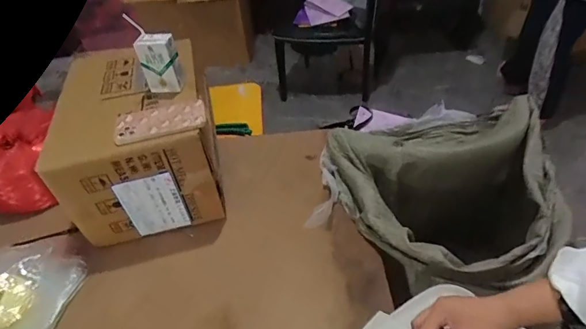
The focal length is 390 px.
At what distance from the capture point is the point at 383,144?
84.6 centimetres

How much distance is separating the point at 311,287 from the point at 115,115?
0.503 m

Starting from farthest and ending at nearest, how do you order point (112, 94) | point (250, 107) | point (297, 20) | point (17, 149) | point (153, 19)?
1. point (153, 19)
2. point (297, 20)
3. point (250, 107)
4. point (17, 149)
5. point (112, 94)

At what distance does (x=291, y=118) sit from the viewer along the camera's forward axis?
6.292 feet

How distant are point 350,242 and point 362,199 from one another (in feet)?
0.298

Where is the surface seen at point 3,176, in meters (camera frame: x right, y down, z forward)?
(-0.625, 0.025, 0.845)

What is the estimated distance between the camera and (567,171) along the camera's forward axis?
1.583 metres

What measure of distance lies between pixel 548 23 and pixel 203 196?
144.7 centimetres

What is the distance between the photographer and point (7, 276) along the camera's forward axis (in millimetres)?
695

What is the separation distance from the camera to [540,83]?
60.90 inches

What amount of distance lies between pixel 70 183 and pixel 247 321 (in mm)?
391

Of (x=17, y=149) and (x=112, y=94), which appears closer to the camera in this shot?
(x=112, y=94)

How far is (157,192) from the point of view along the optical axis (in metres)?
0.733

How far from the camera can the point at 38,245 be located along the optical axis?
76.5cm

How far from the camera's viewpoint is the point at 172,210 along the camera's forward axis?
2.550ft

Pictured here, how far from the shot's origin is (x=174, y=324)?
0.718 m

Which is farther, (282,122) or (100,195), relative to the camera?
(282,122)

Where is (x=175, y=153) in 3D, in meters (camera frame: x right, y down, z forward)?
(-0.207, -0.019, 0.689)

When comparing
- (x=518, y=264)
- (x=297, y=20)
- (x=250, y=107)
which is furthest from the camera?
(x=297, y=20)

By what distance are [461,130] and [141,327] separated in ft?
2.580

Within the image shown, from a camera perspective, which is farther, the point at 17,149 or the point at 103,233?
the point at 17,149

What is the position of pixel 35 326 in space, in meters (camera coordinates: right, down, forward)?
(-0.437, 0.276, 0.665)

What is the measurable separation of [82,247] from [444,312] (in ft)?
2.250
